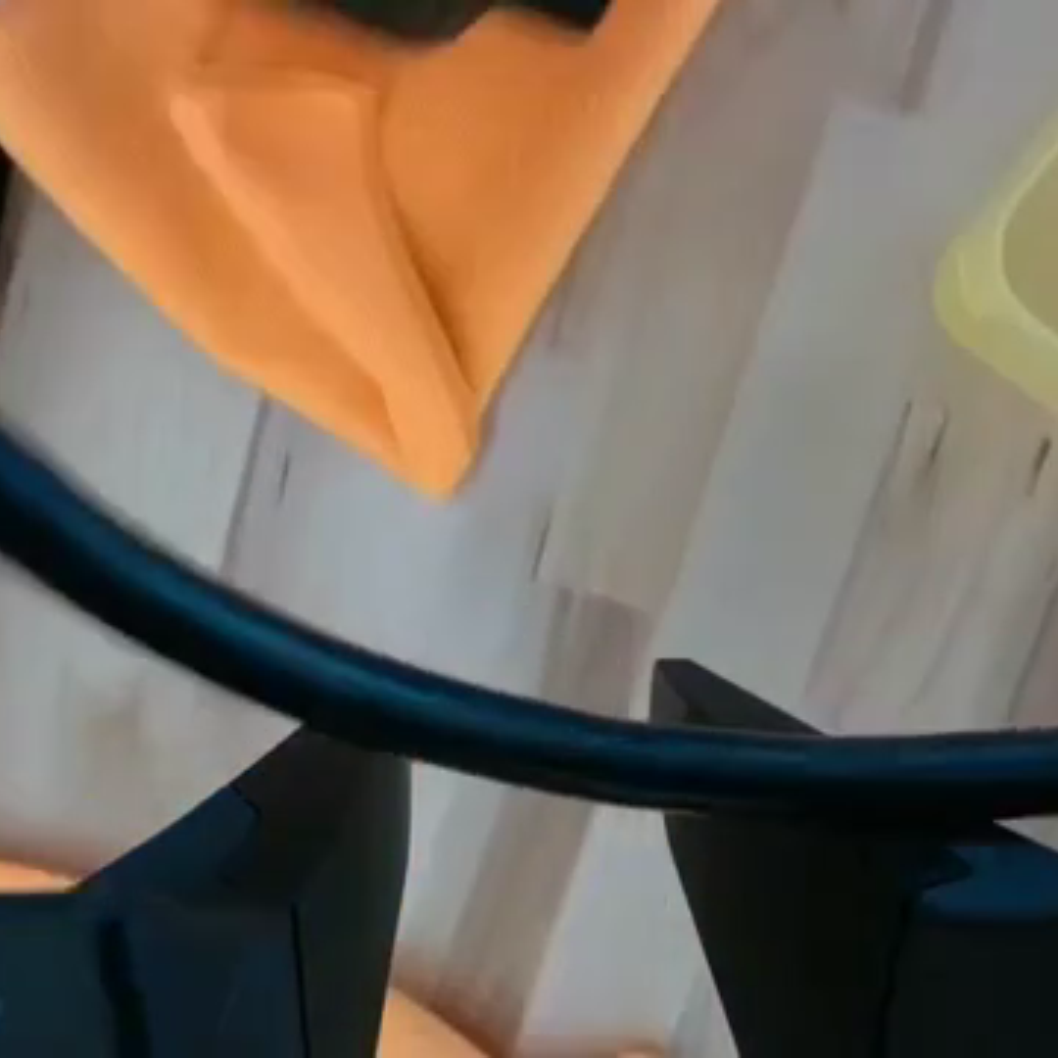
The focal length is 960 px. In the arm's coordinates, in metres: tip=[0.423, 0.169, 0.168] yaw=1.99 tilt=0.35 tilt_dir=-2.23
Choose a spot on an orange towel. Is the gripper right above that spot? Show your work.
Orange towel: pixel (333, 180)
Going straight down, the gripper lands at: (573, 578)
Offset right in the image ≈ -0.062 m
Offset up in the image ≈ 0.109 m
Image right, in the arm's axes = (cos(yaw), sin(yaw)) = (cos(1.99), sin(1.99)) = (-0.407, 0.913)
Image up, in the arm's axes = (-sin(yaw), cos(yaw)) = (-0.913, -0.407)
Move = offset right × image right + offset up × image up = -0.062 × (-0.407, 0.913) + 0.109 × (-0.913, -0.407) = (-0.074, -0.101) m
New position = tip + move = (0.423, 0.169) + (-0.074, -0.101) = (0.349, 0.068) m
Distance to move = √((-0.074)² + (-0.101)²) = 0.125 m
Lined up (within 0.02 m)? 0.125 ≥ 0.02, so no
